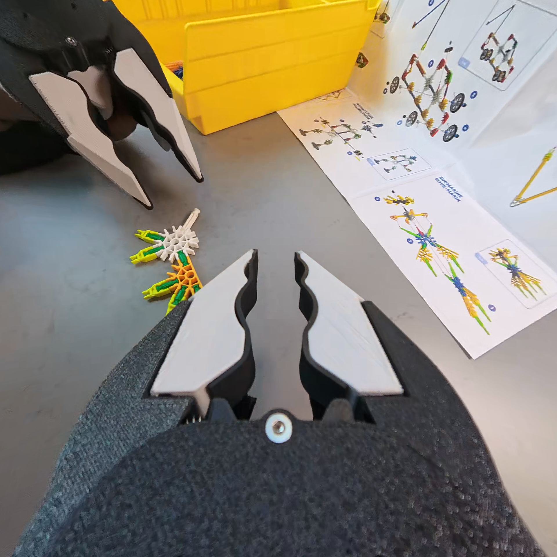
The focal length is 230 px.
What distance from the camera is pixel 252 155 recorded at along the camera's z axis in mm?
285

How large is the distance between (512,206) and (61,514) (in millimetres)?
375

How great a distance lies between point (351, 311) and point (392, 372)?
0.089 feet

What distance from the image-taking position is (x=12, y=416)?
0.467ft

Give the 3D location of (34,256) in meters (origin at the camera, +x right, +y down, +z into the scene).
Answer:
(-0.204, -0.018, 0.195)

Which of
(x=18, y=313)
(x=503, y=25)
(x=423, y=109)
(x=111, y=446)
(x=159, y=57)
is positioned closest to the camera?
(x=111, y=446)

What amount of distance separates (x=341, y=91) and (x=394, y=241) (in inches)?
12.10

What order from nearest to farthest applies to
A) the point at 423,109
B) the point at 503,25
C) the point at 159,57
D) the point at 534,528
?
the point at 534,528 → the point at 503,25 → the point at 423,109 → the point at 159,57

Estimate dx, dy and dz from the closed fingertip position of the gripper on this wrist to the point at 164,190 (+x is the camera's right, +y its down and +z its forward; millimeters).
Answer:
(-119, -78, 92)

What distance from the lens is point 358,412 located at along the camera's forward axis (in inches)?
2.50

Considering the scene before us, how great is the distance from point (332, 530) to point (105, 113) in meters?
0.304

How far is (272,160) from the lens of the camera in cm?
28.3

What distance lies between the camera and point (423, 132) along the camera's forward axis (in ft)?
1.022

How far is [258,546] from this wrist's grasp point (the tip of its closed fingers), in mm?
129

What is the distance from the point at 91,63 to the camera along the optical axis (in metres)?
0.179

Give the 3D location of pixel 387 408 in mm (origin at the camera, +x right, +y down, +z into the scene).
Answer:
(28, 33, 60)

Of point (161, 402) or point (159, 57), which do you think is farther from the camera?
point (159, 57)

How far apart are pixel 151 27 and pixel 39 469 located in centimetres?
50.4

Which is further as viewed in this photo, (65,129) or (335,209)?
(335,209)

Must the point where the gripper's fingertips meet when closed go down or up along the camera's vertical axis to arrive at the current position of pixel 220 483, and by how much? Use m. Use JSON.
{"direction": "down", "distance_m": 0.053}

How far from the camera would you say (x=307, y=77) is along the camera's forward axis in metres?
0.323

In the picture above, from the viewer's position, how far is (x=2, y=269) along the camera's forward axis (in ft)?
0.614

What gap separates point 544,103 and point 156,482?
383 millimetres

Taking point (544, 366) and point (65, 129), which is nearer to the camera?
point (65, 129)

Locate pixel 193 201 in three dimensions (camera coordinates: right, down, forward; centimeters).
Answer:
(-8.8, -7.9, 24.1)

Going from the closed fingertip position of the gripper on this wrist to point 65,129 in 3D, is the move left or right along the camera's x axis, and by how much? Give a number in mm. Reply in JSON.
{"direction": "left", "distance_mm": 147}

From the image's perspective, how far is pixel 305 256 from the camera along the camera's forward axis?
12.8cm
